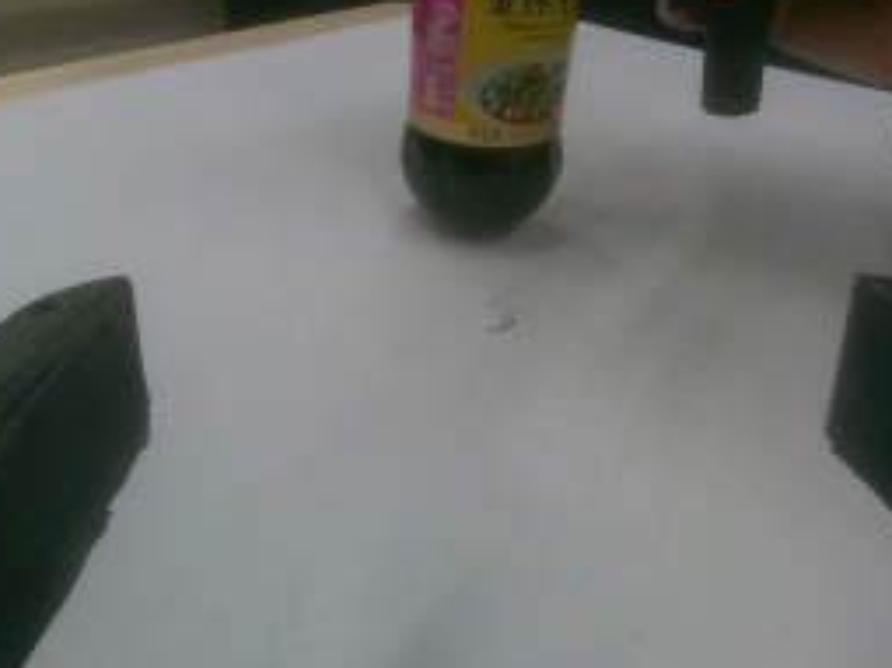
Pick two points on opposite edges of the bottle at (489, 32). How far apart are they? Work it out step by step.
True size ≈ 5.7 cm
Edge pixels: (413, 28), (570, 37)
Size in pixels = sqrt((570 - 413)^2 + (37 - 28)^2) = 157 px
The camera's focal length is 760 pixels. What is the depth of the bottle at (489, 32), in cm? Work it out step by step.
Distance from the camera = focal length * true size / size in pixels = 760 * 5.7 / 157 = 27.6 cm
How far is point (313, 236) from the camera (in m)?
0.307
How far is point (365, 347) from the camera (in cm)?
24.8
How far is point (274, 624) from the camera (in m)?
0.162
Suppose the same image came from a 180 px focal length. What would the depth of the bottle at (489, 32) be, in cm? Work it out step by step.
Distance from the camera = focal length * true size / size in pixels = 180 * 5.7 / 157 = 6.5 cm
